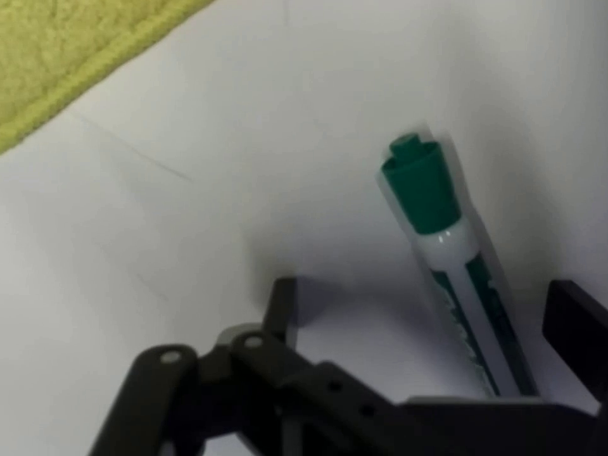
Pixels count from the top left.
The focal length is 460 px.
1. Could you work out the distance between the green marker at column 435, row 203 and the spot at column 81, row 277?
Roughly 11.8 centimetres.
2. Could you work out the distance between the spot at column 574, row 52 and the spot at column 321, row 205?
Roughly 8.8 centimetres.
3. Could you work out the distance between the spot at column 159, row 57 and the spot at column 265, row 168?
Roughly 4.3 centimetres.
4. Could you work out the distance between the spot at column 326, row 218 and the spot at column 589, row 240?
Roughly 8.9 centimetres.
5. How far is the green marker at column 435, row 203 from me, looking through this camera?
Roughly 13.2 centimetres.
